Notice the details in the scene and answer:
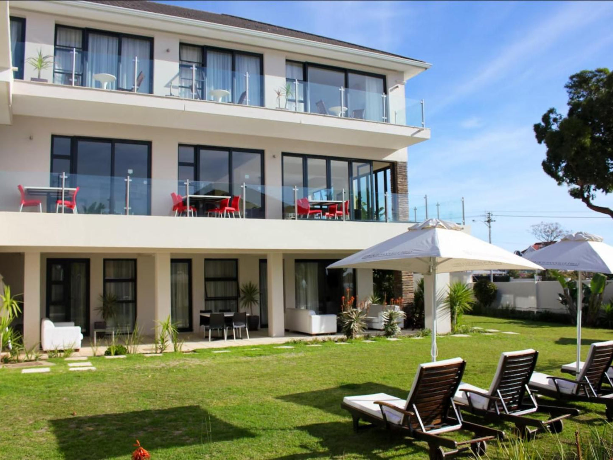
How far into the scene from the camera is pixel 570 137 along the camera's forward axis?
24.7m

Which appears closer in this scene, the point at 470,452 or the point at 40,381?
the point at 470,452

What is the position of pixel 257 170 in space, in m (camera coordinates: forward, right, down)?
(18.80, -1.67, -2.02)

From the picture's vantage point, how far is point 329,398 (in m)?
8.90

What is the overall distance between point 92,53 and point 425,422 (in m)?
14.1

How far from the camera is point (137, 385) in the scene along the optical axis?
9962mm

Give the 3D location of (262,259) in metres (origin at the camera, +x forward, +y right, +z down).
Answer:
(20.45, -1.60, 1.09)

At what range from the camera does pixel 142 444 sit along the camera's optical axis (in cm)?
656

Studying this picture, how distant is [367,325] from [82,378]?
445 inches

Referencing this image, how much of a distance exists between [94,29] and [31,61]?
226 centimetres

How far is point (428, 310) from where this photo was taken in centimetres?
1805

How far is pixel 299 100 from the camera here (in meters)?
18.5

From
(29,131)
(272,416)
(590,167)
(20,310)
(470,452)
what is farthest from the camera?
(590,167)

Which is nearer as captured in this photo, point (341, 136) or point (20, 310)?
point (20, 310)

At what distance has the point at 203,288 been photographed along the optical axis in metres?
19.3

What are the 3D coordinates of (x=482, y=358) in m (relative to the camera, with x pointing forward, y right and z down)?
(12.95, 4.10, 2.99)

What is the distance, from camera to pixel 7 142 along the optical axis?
51.7ft

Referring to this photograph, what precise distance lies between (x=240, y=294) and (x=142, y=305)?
3.42 m

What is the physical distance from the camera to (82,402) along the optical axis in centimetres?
867

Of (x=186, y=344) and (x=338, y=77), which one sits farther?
(x=338, y=77)

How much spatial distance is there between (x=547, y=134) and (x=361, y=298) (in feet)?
42.2

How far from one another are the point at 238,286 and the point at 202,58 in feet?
25.9

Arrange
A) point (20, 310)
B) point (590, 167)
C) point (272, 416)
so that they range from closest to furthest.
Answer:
1. point (272, 416)
2. point (20, 310)
3. point (590, 167)
